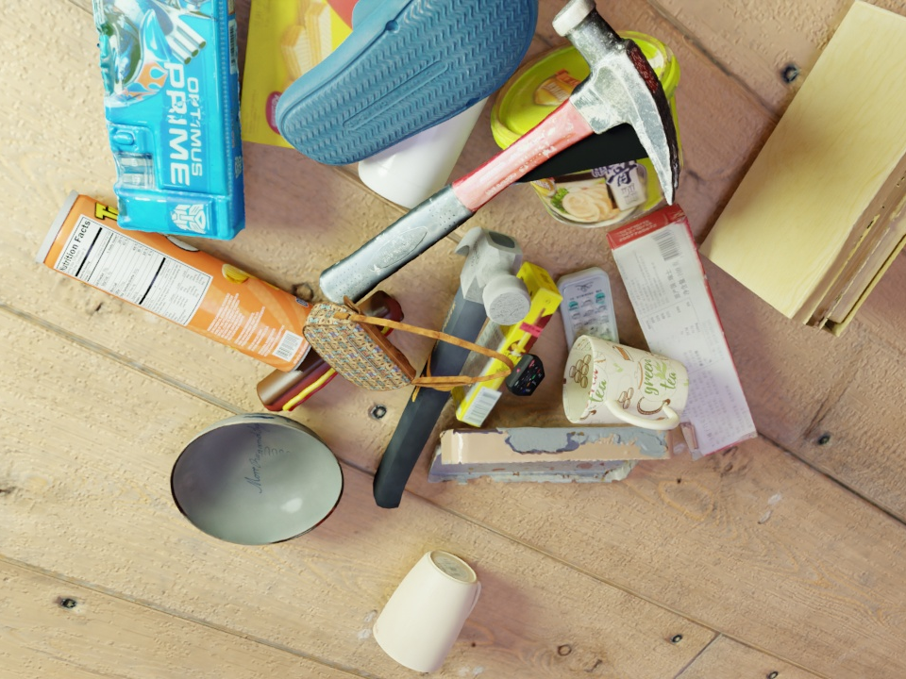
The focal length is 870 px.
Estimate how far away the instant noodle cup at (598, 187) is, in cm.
67.4
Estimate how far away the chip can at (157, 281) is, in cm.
70.0
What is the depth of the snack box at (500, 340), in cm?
79.2
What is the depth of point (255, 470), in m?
0.77
